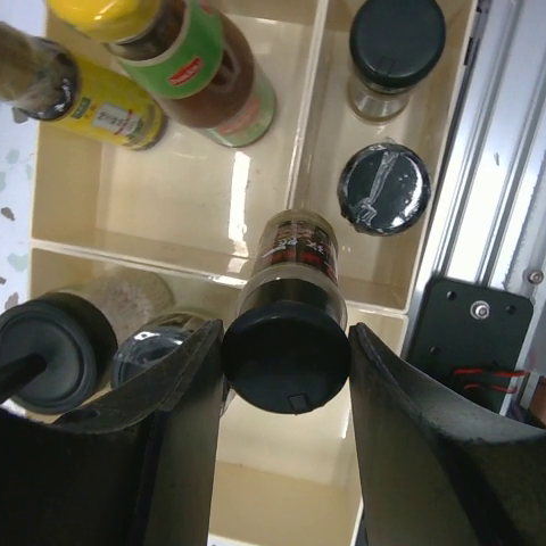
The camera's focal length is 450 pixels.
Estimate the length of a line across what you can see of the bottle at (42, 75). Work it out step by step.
Physical size ≈ 3.4 cm
Edges: (26, 113), (56, 43)
Size in the image = √((56 − 26)² + (113 − 43)²) = 76 px
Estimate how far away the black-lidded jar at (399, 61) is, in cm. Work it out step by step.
Physical size ≈ 3.5 cm
Edges: (353, 61), (437, 61)
Size in the image = 437 − 353 = 84 px
Distance = focal length × physical size ÷ size in the image = 450 × 3.5 ÷ 84 = 18.8 cm
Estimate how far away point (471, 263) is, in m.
0.30
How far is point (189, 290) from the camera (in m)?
0.33
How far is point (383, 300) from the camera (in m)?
0.26
